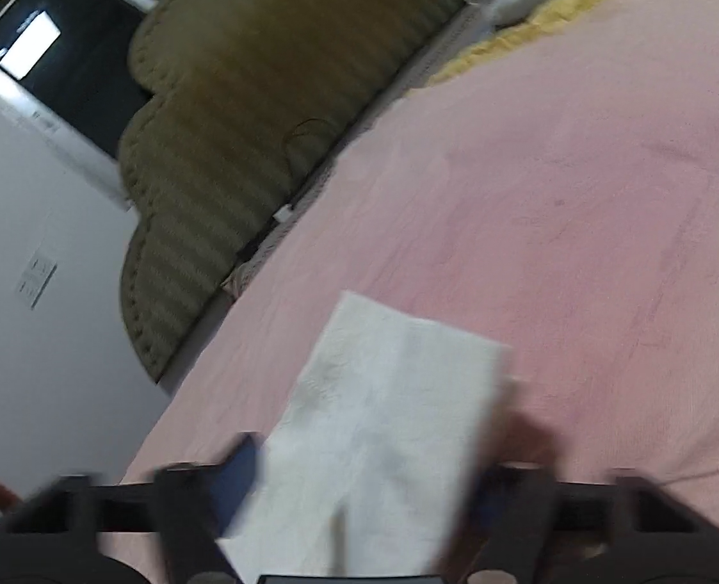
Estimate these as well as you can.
**Question:** From where this photo was taken, how far away is the spot at pixel <531, 524> (centimeters)? Tell me briefly.
**Answer:** Around 6.8cm.

**Question:** I need the actual distance from the spot at pixel <246, 66> to the spot at pixel <661, 139>, not the on-screen one. (in centimeters) Tell me briefly.
**Answer:** Just about 145.3cm.

**Question:** Which is the more distant of the spot at pixel <236, 125> and the spot at pixel <645, 412>? Tell me briefly.
**Answer:** My answer is the spot at pixel <236, 125>.

**Question:** Could you estimate how far the spot at pixel <661, 139> is from the camera (centimeters)? Tell me briefly.
**Answer:** I'd say 18.7cm.

**Question:** Ranking the spot at pixel <515, 69> and the spot at pixel <584, 248> by distance from the camera, which comes out farther? Tell me briefly.
**Answer:** The spot at pixel <515, 69>, I'd say.

**Question:** Please report the distance between the lens and the spot at pixel <246, 66>. (in centimeters) Tell me briefly.
**Answer:** Approximately 138.2cm.

**Question:** how far is the spot at pixel <515, 69> from the spot at pixel <645, 412> in real life
(in centimeters) Tell me briefly.
**Answer:** Somewhere around 41.5cm.

